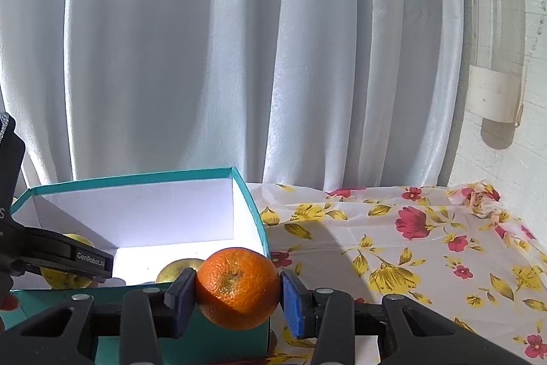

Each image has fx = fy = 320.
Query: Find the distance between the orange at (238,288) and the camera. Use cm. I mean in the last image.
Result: 11.4 centimetres, roughly.
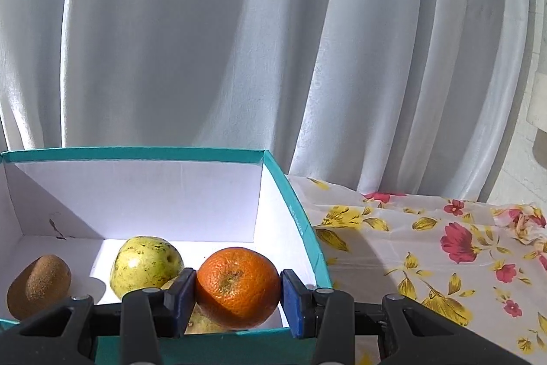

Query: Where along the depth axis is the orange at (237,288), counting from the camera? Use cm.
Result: About 11.5 centimetres.
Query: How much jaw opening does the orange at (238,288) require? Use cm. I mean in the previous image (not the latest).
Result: 3.2 centimetres wide.
